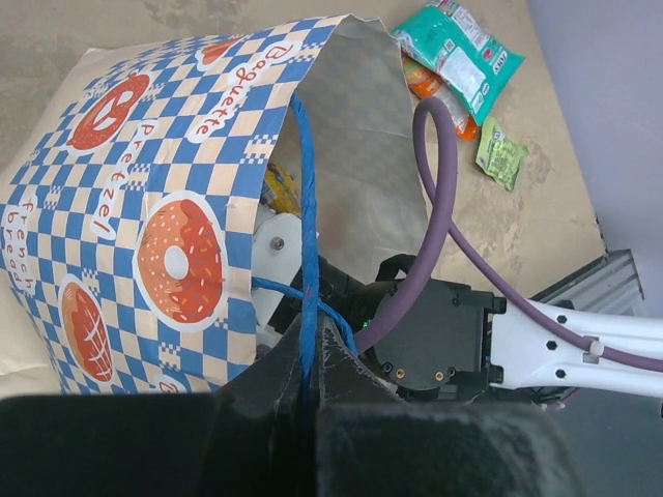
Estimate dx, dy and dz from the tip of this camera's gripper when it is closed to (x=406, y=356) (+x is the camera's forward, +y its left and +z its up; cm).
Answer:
(4.4, -4.2, -2.5)

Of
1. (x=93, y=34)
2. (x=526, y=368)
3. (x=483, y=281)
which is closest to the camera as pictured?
(x=526, y=368)

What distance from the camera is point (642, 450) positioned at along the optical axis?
703 mm

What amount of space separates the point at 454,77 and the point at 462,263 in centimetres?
25.5

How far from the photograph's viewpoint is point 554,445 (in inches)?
1.21

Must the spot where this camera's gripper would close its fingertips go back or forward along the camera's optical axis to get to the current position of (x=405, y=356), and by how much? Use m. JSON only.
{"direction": "forward", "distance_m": 0.044}

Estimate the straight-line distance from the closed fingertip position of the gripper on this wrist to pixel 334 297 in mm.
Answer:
102

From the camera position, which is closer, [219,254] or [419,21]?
[219,254]

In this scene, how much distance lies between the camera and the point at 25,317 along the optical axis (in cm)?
36.6

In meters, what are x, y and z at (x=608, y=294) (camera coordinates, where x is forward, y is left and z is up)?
(0.711, -0.485, -0.076)

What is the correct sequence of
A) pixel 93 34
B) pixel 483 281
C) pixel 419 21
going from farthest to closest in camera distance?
1. pixel 483 281
2. pixel 419 21
3. pixel 93 34

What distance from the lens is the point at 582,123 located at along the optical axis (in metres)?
0.730

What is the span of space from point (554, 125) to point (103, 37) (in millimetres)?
690

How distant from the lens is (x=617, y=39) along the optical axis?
25.26 inches

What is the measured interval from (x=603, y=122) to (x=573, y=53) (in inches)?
5.26

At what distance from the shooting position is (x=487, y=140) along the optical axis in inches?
23.87

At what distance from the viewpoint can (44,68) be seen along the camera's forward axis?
390 mm

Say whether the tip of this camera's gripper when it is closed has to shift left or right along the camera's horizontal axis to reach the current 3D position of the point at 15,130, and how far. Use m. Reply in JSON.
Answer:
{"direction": "left", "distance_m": 0.296}

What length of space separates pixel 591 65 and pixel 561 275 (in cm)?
36.7

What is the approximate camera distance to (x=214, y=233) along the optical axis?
14.6 cm

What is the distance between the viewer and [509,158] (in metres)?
0.627

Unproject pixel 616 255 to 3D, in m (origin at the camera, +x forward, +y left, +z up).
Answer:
(0.743, -0.522, -0.006)

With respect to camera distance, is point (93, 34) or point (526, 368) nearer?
point (526, 368)

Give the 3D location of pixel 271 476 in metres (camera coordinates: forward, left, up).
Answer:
(0.056, 0.009, -0.031)

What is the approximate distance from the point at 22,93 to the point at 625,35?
0.823m

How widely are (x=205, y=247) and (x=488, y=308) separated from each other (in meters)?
0.150

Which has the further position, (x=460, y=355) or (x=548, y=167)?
(x=548, y=167)
